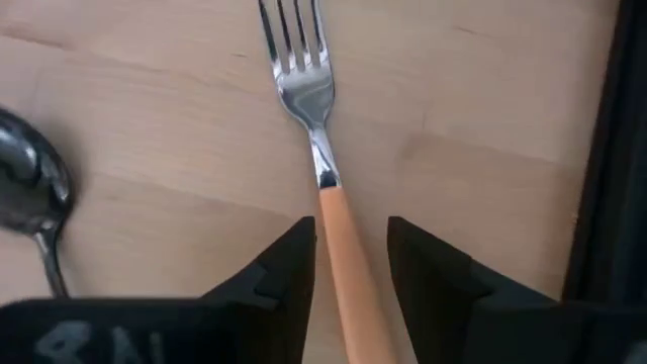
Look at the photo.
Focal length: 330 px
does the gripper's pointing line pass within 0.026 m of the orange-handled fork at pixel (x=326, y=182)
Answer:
Yes
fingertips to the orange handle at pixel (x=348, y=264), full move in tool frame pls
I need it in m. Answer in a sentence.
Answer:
Shift 0.001 m left, 0.017 m down and 0.010 m forward.
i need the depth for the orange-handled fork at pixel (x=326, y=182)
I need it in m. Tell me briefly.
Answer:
0.129 m, roughly.
